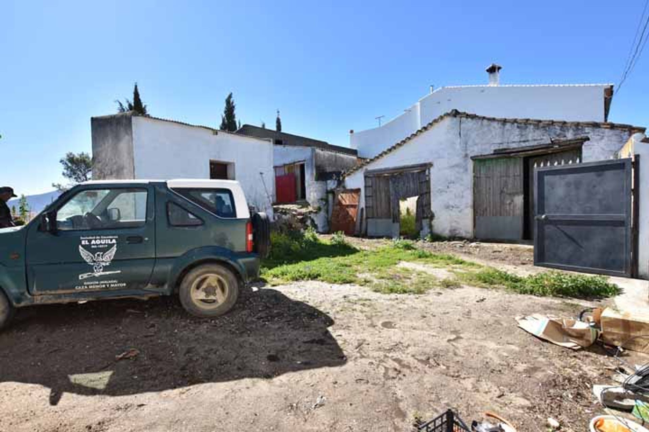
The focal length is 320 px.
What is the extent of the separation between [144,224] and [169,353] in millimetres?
1632

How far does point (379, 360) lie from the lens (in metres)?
3.13

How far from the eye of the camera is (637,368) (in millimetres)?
2908

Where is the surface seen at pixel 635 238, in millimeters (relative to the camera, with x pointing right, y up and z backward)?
(5260, -385, -5379)

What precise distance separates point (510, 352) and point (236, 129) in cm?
3215

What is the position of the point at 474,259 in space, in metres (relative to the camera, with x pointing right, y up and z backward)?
(3.93, -1.15, -8.34)

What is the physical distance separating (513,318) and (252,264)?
351 centimetres

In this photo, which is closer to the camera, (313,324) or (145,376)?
(145,376)

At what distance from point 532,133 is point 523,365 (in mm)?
8852

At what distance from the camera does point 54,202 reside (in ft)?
12.3

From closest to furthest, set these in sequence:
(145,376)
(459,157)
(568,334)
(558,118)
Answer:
(145,376) → (568,334) → (459,157) → (558,118)

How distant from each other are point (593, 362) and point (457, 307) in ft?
5.48

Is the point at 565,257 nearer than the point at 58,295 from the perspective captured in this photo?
No

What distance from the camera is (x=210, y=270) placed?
417cm

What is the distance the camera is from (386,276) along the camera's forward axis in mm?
6352

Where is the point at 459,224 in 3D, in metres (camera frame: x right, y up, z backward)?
(4.80, -0.32, -11.34)

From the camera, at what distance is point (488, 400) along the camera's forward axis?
251cm

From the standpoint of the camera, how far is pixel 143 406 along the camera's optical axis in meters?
2.47

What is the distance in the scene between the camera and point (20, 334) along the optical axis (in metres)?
3.73

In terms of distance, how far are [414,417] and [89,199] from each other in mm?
4304

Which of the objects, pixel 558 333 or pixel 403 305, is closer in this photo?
pixel 558 333

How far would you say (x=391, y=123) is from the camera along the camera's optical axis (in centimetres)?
2353

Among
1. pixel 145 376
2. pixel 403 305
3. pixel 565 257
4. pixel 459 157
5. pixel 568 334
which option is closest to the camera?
pixel 145 376
